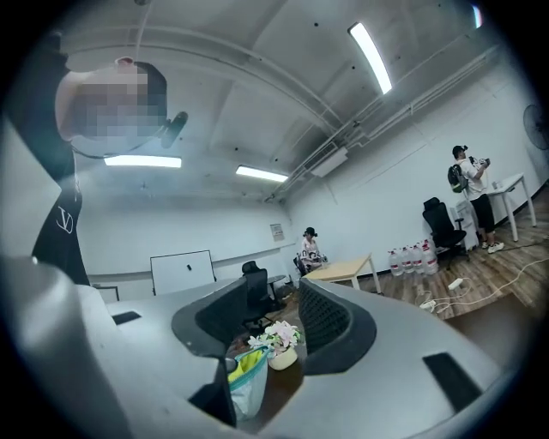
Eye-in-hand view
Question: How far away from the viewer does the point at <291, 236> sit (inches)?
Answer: around 170.4 in

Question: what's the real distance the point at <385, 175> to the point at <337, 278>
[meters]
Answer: around 2.478 m

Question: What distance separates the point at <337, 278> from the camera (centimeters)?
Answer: around 144.4 cm

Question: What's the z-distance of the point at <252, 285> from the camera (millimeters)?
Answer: around 2083 mm

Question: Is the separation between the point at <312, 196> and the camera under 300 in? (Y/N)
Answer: Y

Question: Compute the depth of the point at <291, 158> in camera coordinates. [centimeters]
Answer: around 324.1 cm

